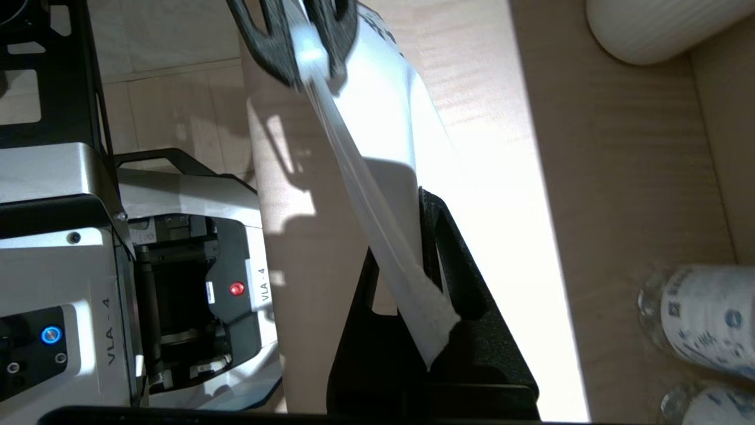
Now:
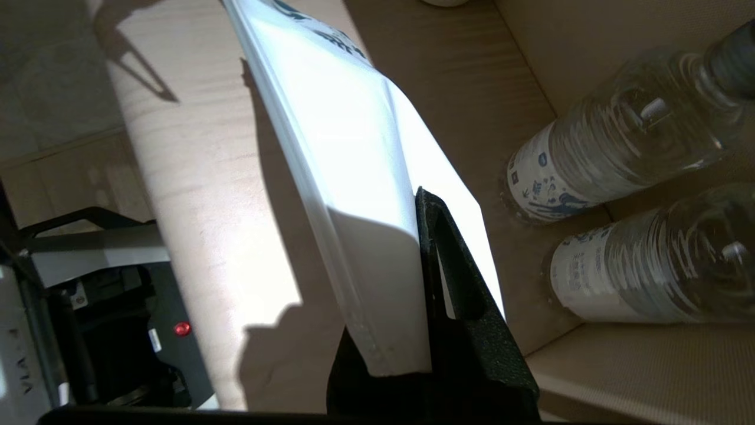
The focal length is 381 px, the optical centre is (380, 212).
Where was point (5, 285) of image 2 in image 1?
[102, 253]
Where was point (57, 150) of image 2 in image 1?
[149, 75]
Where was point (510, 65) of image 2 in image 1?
[689, 151]
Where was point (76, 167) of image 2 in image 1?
[163, 96]
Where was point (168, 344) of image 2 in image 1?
[221, 299]
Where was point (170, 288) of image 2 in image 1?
[232, 245]
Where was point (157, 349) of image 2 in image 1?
[210, 301]
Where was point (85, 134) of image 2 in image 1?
[176, 64]
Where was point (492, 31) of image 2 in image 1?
[678, 103]
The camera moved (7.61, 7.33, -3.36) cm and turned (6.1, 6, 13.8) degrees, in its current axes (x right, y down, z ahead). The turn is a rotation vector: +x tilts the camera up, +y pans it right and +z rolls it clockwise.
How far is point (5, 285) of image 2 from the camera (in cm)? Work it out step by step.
In image 1: (102, 253)
Lens distortion: small
Corrected for the turn = (102, 253) rotated by (-6.1, -6, -13.8) degrees = (52, 379)
Parallax in y = 379 − 285 = 94 px
Pixels from centre = 379 − 212 = 167 px
Depth = (focal length × move down − pixels from centre × move ahead) / parallax = (381 × 7.33 − 167 × (-3.36)) / 94 = (2792.73 − (-561.12)) / 94 = 3353.85 / 94 = 35.7 cm
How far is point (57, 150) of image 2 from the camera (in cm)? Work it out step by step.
In image 1: (149, 75)
Lens distortion: small
Corrected for the turn = (149, 75) rotated by (-6.1, -6, -13.8) degrees = (74, 176)
Parallax in y = 176 − 150 = 26 px
Pixels from centre = 176 − 212 = -36 px
Depth = (focal length × move down − pixels from centre × move ahead) / parallax = (381 × 7.33 − (-36) × (-3.36)) / 26 = (2792.73 − 120.96) / 26 = 2671.77 / 26 = 102.8 cm
